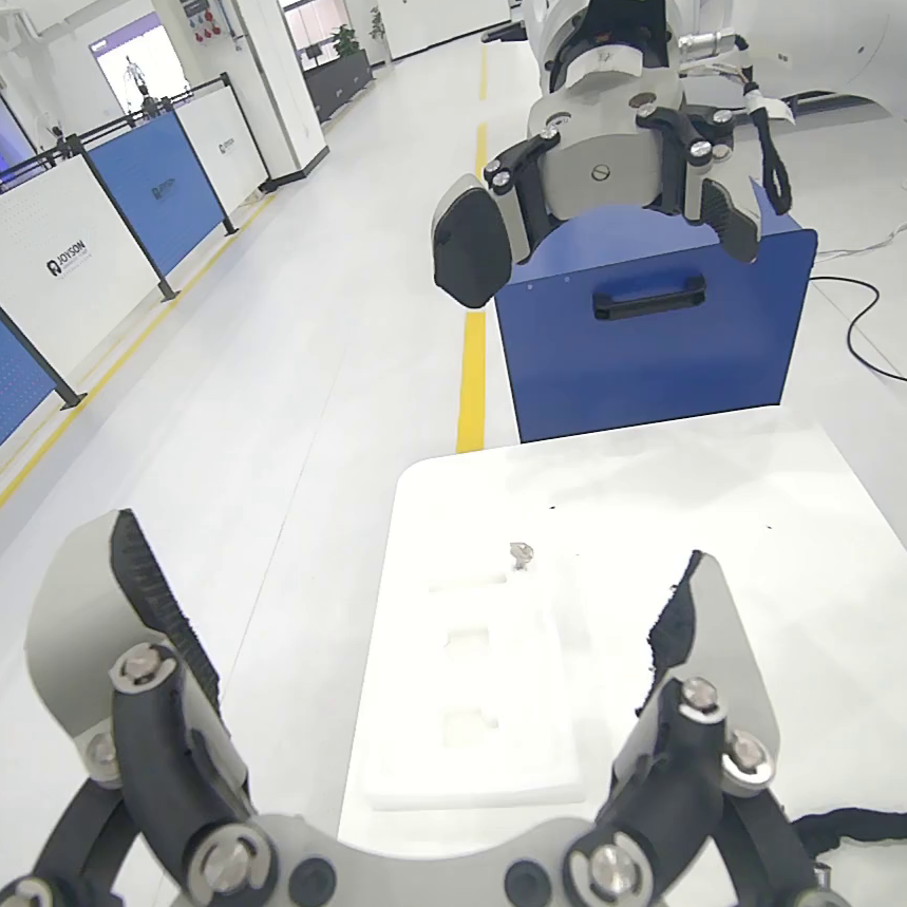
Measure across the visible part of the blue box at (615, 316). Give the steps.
True span ≈ 40.4 cm
Edges: (501, 334), (806, 287)
Apparent span = √((806 - 501)² + (334 - 287)²) = 309 px
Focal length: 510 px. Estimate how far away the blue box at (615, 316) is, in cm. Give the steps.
Distance from the camera = focal length × true span / apparent span = 510 × 40.4 / 309 = 66.7 cm
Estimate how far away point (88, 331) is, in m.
3.213
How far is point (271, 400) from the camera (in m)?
2.399
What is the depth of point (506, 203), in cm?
24.4
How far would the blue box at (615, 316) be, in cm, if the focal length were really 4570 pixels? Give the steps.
Distance from the camera = focal length × true span / apparent span = 4570 × 40.4 / 309 = 597.5 cm
